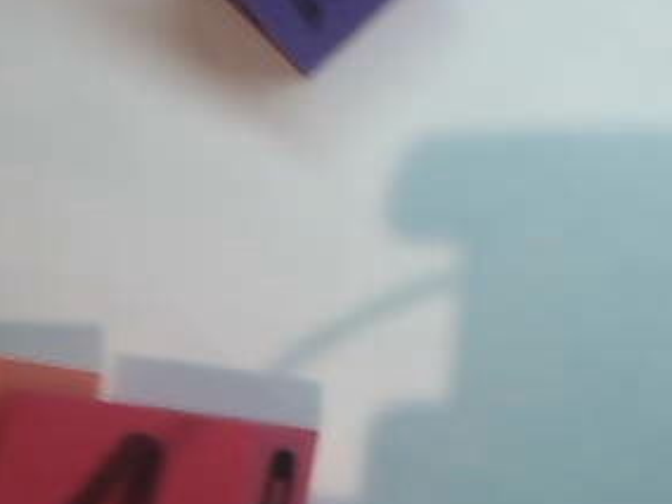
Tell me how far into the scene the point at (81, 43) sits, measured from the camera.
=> 28.6cm
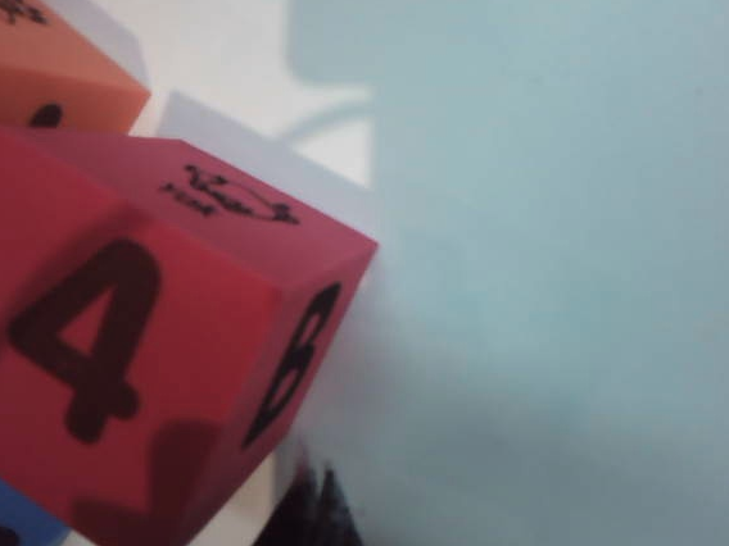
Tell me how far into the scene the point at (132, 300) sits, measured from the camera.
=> 8.2cm
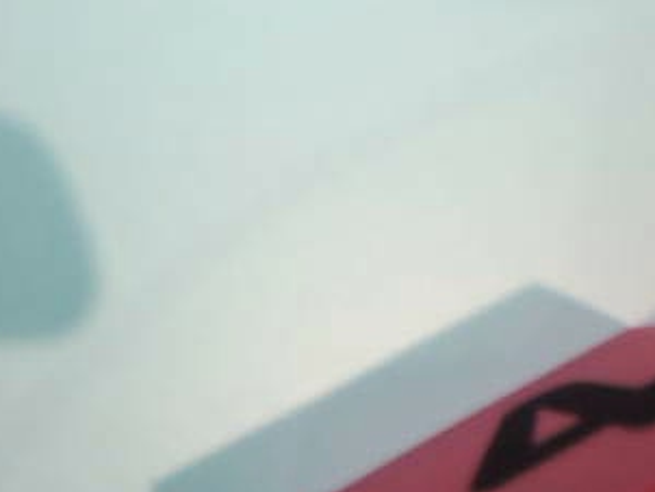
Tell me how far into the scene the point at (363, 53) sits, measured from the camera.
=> 12.0cm
